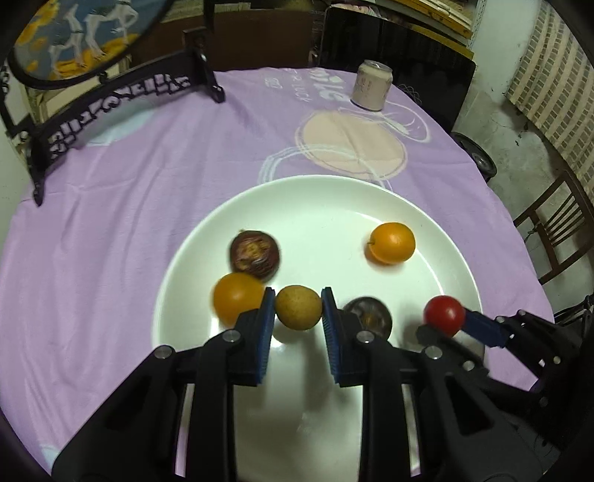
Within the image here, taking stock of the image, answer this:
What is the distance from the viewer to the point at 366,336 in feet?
0.253

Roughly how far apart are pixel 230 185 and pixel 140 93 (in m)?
0.285

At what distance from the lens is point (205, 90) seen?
35.0cm

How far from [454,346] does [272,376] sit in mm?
120

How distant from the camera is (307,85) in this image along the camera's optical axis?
0.385 meters

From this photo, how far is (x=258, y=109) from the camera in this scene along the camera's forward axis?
1.028 feet

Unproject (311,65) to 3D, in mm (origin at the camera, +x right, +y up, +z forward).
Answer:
(68, 787, 843)

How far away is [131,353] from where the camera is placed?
12.5 centimetres

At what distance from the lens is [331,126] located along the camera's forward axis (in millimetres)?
302

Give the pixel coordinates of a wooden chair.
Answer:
[553,226]

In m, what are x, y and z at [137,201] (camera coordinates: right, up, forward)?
(-0.167, 0.035, 0.195)

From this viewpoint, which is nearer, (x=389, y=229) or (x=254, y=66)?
(x=389, y=229)

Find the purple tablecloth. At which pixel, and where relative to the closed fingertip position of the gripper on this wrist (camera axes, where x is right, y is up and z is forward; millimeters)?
(111, 241), offset (-181, 29, 38)

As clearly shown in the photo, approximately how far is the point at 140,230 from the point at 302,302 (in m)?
0.171

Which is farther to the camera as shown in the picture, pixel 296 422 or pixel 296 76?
pixel 296 76

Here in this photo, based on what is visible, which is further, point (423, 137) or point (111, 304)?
point (423, 137)

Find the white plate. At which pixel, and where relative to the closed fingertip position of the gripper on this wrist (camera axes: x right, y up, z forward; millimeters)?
(334, 185), offset (34, 79, 68)

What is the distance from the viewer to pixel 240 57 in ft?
2.427

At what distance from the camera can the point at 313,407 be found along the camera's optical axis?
0.125 meters

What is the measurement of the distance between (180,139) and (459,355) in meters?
0.359

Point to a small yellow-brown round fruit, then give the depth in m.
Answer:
[297,306], 0.109 m
